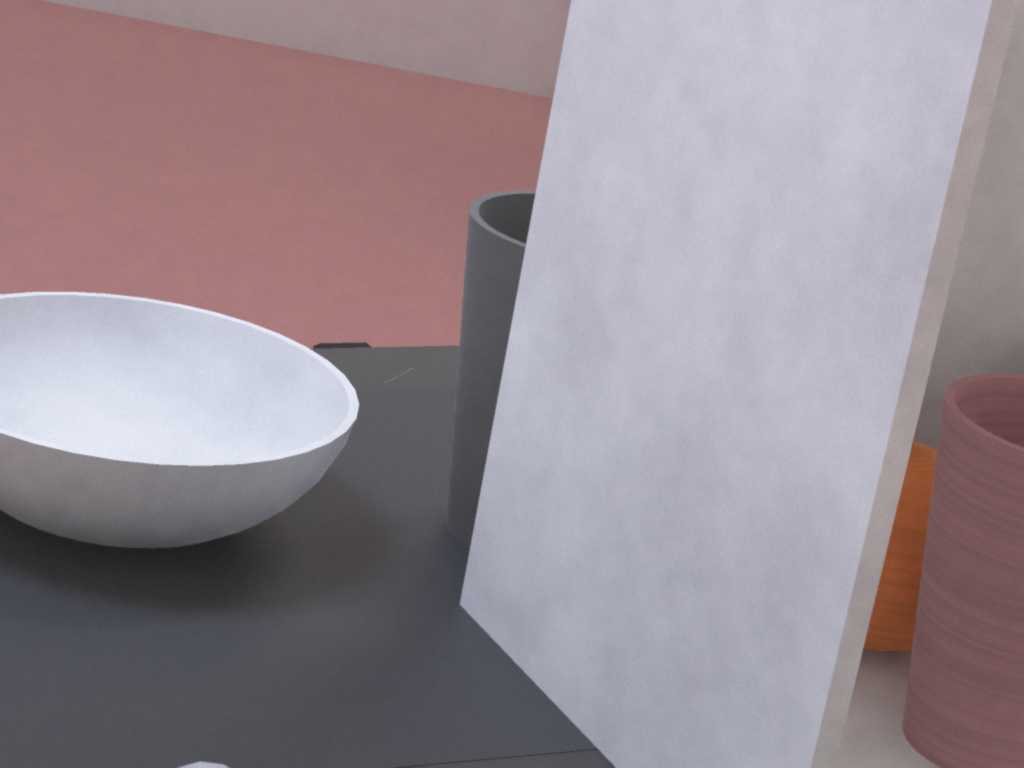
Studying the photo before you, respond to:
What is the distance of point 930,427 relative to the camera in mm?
939

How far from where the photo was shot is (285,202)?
3.546m

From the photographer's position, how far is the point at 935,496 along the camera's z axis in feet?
2.638

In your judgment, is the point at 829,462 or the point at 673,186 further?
the point at 673,186

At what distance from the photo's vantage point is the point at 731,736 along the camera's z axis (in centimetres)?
74.2

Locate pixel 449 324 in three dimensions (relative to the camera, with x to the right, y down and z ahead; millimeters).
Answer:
(-71, -68, 3214)

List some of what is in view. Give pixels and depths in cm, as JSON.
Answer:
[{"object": "bowl", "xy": [157, 410], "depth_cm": 95.0}]

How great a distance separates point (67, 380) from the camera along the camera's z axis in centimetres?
94.7

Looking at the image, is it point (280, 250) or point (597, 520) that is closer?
point (597, 520)

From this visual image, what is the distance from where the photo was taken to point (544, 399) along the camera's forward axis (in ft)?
2.727

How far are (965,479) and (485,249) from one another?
183 millimetres

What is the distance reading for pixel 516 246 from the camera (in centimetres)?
87.6

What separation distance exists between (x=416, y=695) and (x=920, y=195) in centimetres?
23.7

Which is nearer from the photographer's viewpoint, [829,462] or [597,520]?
[829,462]

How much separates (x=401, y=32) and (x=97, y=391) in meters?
3.371

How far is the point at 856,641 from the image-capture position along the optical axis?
0.700m

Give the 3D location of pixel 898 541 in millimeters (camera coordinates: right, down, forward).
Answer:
(117, 48, 848)

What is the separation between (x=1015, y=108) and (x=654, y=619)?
233mm
